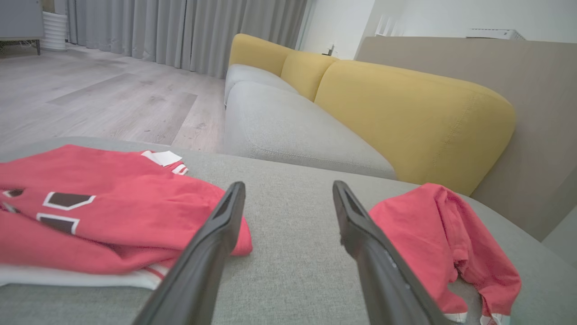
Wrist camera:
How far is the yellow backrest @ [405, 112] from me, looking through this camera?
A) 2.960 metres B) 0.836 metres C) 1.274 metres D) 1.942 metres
B) 0.836 metres
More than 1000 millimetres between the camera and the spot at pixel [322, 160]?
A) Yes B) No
B) No
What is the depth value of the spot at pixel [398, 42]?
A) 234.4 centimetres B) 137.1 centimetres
B) 137.1 centimetres
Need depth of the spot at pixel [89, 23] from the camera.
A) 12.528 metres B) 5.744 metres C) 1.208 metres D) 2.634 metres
D) 2.634 metres
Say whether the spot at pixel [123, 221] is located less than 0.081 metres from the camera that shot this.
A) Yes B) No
B) No
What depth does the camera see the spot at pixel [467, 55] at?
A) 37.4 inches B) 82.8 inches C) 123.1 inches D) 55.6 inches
A) 37.4 inches
